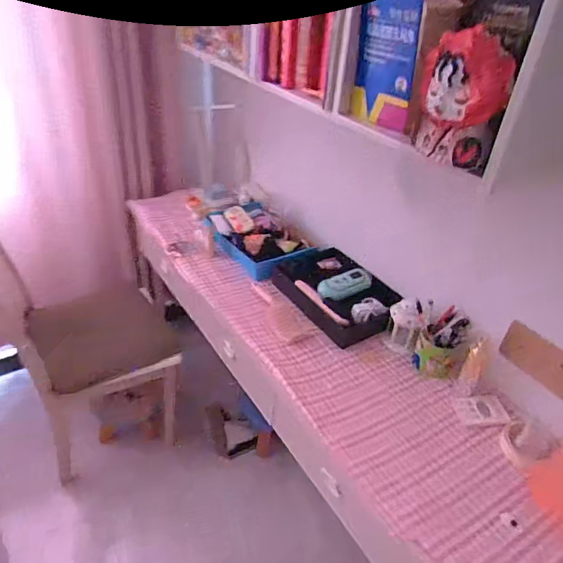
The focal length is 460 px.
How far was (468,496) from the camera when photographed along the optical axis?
823 millimetres

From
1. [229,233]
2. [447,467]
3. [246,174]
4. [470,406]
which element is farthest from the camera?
[246,174]

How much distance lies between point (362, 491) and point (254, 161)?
1.176 m

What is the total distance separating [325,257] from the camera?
1346 mm

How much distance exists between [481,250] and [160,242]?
90.4 cm

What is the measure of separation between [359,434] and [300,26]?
0.866 metres

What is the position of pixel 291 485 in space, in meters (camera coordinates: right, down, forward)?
(0.036, 0.732, 1.664)

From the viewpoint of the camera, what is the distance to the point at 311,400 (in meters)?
0.952

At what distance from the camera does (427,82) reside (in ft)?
2.449

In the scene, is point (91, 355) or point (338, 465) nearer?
point (338, 465)

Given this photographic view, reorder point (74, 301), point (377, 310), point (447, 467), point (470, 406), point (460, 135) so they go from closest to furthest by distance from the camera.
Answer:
1. point (460, 135)
2. point (447, 467)
3. point (470, 406)
4. point (377, 310)
5. point (74, 301)

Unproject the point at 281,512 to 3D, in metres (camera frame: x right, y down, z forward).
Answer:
(0.001, 0.827, 1.655)

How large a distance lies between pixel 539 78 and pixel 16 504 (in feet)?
6.721

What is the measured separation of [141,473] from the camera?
65.67 inches

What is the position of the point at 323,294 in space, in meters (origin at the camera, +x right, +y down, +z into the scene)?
(0.108, 0.033, 1.197)

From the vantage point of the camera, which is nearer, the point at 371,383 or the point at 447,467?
the point at 447,467

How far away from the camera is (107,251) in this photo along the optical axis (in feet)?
6.021

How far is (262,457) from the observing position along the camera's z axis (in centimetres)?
169.5

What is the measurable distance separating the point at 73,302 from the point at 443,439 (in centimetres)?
162.4

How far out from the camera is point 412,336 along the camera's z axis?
107.0 cm

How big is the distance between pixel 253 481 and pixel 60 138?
4.608ft

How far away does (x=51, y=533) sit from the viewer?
1714mm

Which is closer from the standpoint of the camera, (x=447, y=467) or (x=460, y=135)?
(x=460, y=135)
